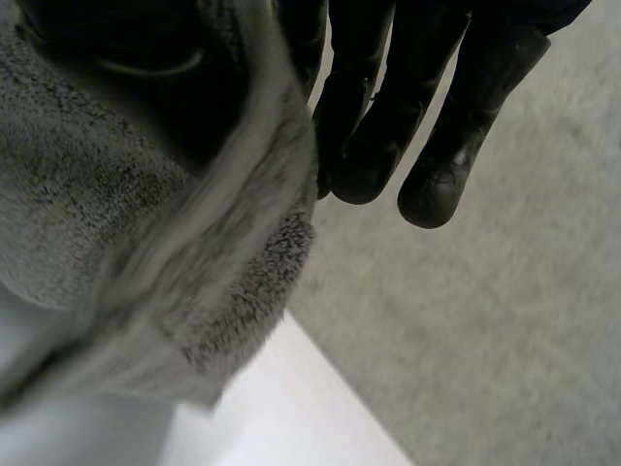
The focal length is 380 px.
Pixel column 578, row 350 sits 0.591 m from the camera.
Pixel column 583, row 52 sits 0.587 m from the camera.
Pixel column 253, row 427 sits 0.449 m from the camera.
Pixel column 452, row 278 sits 0.649 m from the camera.
